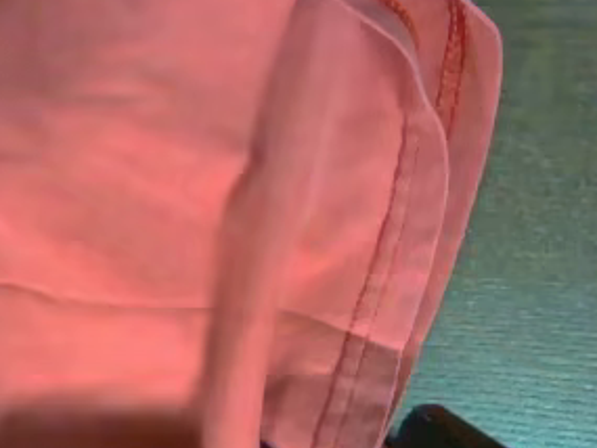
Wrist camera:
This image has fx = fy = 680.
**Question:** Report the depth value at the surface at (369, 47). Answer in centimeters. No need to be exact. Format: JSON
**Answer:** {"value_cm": 23}

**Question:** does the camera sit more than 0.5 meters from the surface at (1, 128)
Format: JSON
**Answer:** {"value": false}

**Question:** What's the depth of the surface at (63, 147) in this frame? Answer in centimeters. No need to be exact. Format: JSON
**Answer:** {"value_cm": 23}

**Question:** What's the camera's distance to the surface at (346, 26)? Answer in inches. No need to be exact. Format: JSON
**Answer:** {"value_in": 9}

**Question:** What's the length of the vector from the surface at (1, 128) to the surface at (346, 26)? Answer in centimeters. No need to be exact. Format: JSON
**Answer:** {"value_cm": 12}

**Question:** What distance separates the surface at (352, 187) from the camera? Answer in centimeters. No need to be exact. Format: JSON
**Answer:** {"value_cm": 23}

